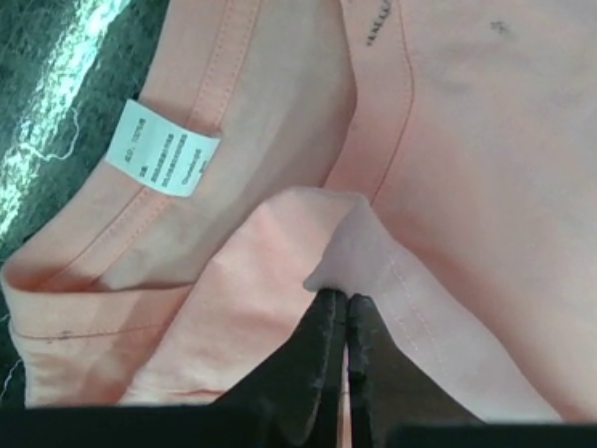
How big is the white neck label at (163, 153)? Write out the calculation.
True span ≈ 3.0 cm
Endpoints: (115, 131), (201, 171)
Span in pixels = √((201 - 115)² + (171 - 131)²) = 95 px
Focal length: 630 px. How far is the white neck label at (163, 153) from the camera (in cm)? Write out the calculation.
Depth = focal length × true span / span in pixels = 630 × 3.0 / 95 = 19.9 cm
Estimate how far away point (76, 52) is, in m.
0.204
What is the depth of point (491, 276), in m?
0.259
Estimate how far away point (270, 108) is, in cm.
20.8
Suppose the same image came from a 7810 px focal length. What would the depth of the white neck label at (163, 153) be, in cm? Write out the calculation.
Depth = focal length × true span / span in pixels = 7810 × 3.0 / 95 = 246.6 cm
